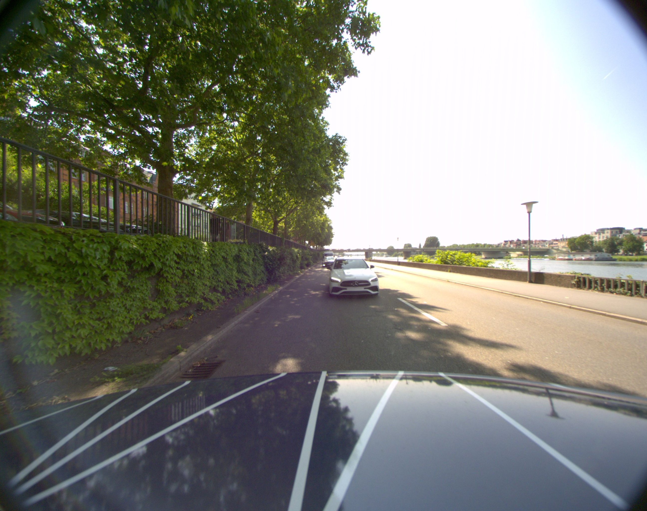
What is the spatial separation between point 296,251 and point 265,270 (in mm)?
10094

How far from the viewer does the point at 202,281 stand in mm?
5912

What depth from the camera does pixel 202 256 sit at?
5.89m

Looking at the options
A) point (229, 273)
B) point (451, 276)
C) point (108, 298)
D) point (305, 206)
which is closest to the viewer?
point (108, 298)

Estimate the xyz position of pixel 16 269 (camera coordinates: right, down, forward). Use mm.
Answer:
(-3209, 119, 2366)

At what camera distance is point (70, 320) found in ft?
9.67

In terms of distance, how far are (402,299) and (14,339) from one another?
848 cm

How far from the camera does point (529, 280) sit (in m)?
11.0

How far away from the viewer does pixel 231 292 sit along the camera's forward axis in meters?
7.34

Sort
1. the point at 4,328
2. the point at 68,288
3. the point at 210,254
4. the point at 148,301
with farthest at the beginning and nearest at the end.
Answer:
the point at 210,254
the point at 148,301
the point at 68,288
the point at 4,328

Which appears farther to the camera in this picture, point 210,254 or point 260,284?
point 260,284

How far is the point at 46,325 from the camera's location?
268 cm

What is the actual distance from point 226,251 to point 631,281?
47.4ft

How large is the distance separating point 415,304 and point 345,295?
2354mm

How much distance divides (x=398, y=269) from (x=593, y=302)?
1684 centimetres

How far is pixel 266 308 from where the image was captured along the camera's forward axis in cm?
752

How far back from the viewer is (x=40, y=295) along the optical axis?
8.78 ft

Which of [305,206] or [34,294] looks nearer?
[34,294]

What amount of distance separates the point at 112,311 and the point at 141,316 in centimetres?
55

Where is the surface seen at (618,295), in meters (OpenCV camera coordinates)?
(9.97, 1.25, 7.72)

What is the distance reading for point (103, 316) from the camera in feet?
11.0

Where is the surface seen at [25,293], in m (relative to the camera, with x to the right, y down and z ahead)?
(-3.36, 0.39, 2.55)

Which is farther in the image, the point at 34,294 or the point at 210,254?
the point at 210,254
